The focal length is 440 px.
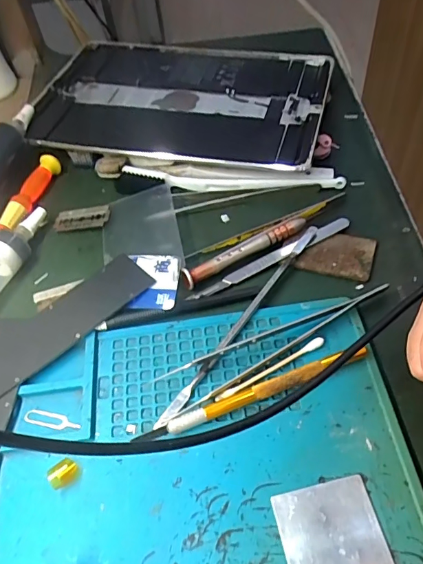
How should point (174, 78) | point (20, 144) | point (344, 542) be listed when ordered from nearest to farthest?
1. point (344, 542)
2. point (20, 144)
3. point (174, 78)

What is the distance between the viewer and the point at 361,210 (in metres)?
0.318

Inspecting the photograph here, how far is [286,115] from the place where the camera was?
36.5 centimetres

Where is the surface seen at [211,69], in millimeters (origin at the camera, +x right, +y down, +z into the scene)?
(2, -194, 445)

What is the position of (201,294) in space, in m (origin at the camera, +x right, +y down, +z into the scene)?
(-0.006, 0.009, 0.285)

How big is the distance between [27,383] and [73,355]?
1.12 inches

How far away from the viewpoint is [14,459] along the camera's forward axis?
0.226 metres

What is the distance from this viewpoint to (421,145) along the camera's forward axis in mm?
838

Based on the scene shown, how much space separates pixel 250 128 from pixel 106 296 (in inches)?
7.78

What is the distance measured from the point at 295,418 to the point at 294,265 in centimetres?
10.7

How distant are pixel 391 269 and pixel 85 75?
0.339 meters

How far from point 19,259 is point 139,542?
0.651 feet

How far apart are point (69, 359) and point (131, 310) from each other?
0.155ft

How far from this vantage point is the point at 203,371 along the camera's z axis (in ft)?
0.811

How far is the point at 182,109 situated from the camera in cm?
40.0

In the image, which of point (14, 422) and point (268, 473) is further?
point (14, 422)

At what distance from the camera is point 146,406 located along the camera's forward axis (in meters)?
0.240

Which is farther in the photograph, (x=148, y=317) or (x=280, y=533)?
(x=148, y=317)

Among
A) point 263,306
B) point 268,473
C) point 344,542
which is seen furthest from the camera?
point 263,306

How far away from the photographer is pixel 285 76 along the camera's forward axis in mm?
442

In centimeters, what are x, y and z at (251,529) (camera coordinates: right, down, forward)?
(1.9, 11.6, 19.3)

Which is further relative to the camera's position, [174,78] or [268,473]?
[174,78]

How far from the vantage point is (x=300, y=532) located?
18.9cm
